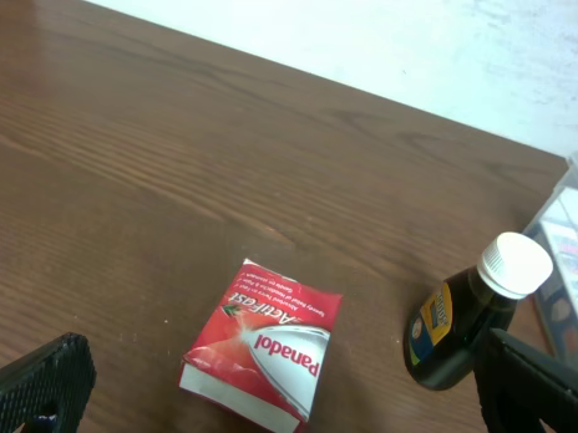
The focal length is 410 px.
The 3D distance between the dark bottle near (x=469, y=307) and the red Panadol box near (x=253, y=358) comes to 12.2 centimeters.
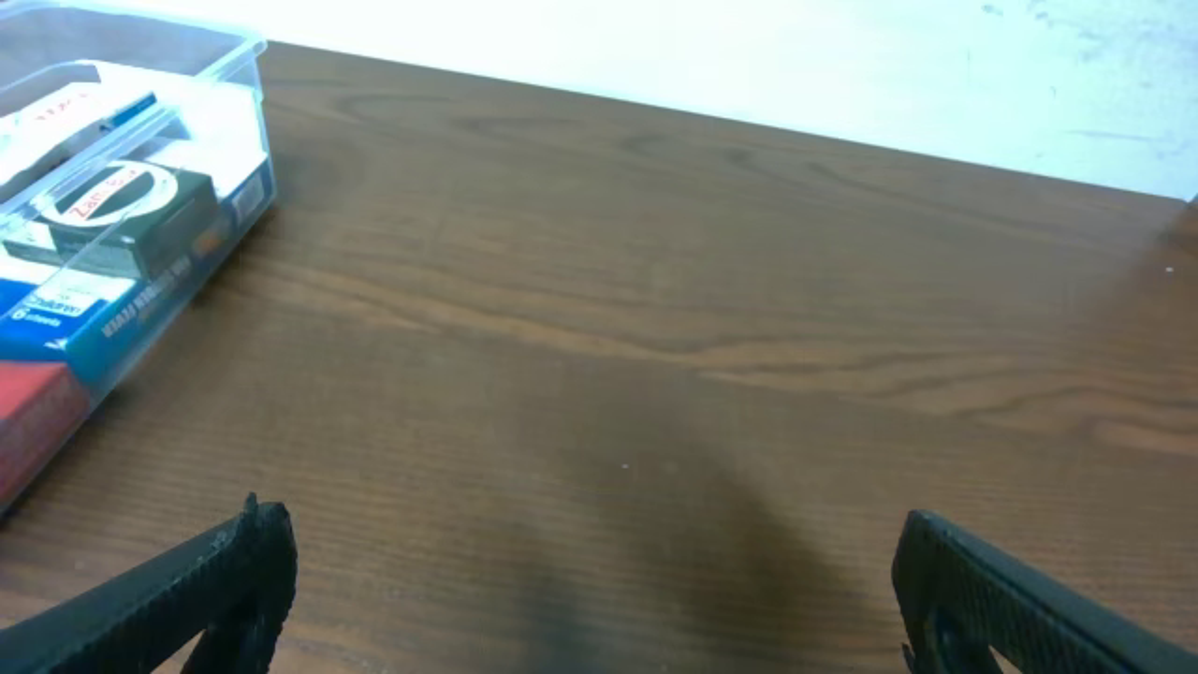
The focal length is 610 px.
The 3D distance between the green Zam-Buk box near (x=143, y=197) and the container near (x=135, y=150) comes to 6.2 centimeters.
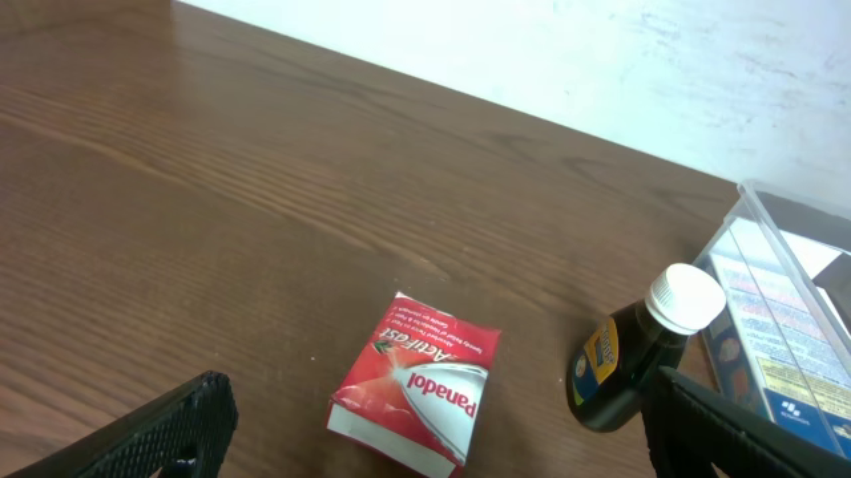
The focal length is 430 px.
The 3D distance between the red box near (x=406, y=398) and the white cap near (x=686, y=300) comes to 14.4 centimeters.
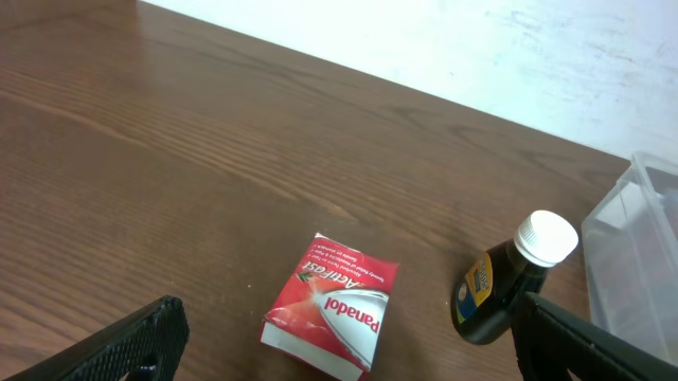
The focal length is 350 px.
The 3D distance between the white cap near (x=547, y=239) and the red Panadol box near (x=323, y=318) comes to 14.4 centimeters.
